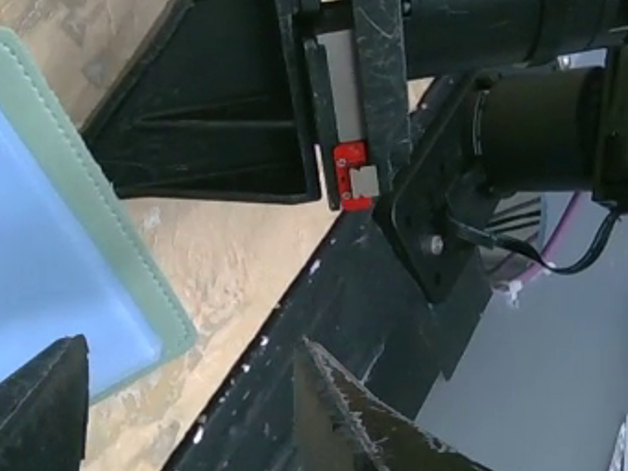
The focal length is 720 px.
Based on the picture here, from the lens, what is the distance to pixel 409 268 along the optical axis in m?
0.364

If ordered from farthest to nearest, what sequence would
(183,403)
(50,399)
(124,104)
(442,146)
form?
(442,146), (183,403), (124,104), (50,399)

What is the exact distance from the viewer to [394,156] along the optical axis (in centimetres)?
17.8

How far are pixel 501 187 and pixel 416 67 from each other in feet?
0.759

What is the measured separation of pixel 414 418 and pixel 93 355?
0.713 feet

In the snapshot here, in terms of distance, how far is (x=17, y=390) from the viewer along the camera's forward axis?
0.107 metres

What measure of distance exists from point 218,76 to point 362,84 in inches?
1.64

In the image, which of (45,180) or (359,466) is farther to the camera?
(45,180)

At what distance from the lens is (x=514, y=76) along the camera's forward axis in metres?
0.388

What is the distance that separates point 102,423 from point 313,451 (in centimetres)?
14.6

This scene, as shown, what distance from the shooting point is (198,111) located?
0.192 metres

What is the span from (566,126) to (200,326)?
203mm

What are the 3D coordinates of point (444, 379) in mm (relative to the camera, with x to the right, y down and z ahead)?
(69, 77, 396)

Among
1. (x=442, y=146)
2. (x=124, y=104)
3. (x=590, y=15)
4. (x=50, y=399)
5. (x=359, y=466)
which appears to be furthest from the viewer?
(x=442, y=146)

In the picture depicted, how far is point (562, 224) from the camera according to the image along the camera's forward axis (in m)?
0.488

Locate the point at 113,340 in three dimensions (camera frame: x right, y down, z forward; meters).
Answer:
(-0.056, 0.030, 0.198)

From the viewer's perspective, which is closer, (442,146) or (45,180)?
(45,180)

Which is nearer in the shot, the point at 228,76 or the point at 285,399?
the point at 228,76

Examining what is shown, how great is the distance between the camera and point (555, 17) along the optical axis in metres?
0.168

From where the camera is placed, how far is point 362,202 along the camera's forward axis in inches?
7.43

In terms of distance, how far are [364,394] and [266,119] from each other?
94 mm

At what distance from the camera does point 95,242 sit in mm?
183

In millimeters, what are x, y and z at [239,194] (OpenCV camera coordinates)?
(-21, -11, 200)
